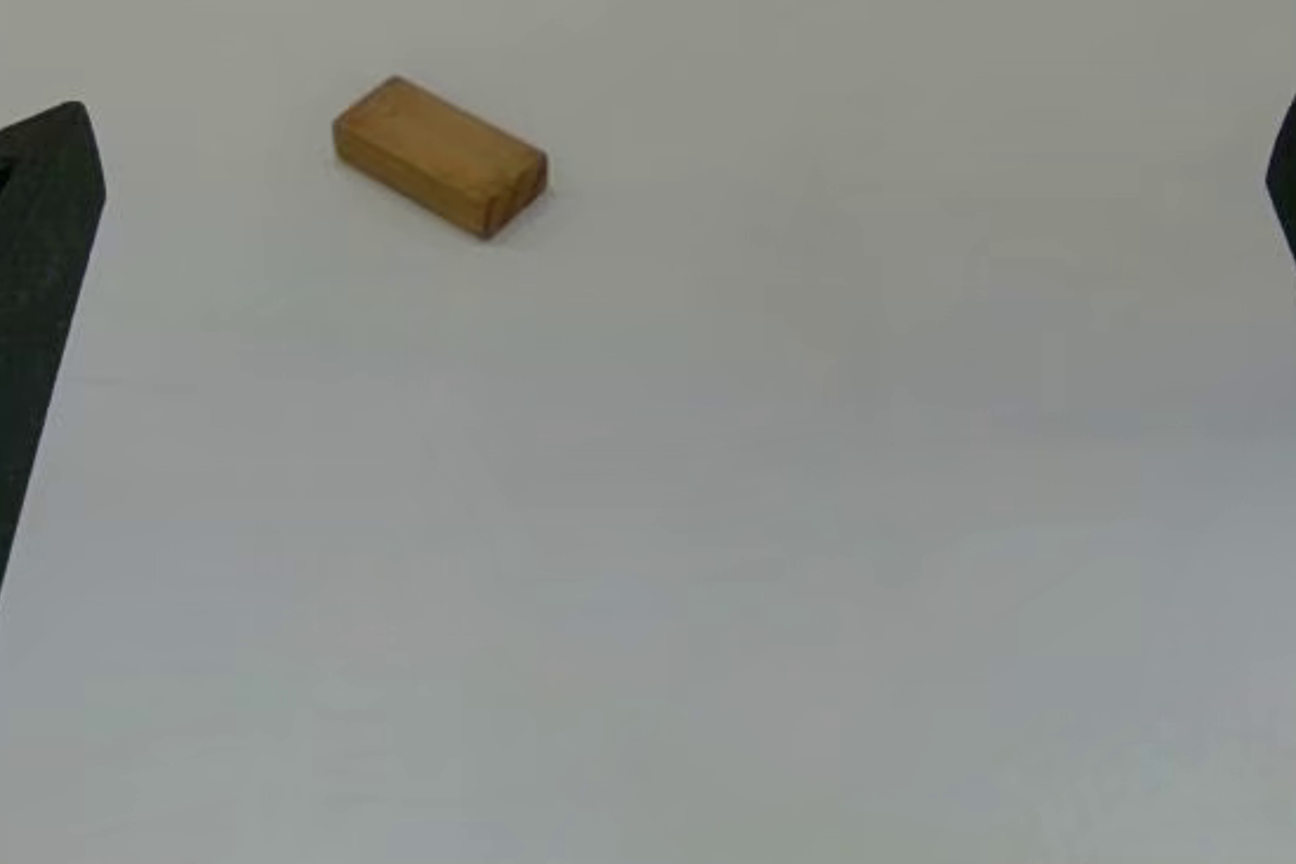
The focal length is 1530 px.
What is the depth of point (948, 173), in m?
0.453
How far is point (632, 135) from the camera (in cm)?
46.5
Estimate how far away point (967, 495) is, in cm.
36.5
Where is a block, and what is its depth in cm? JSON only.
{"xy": [437, 156], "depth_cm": 42.9}
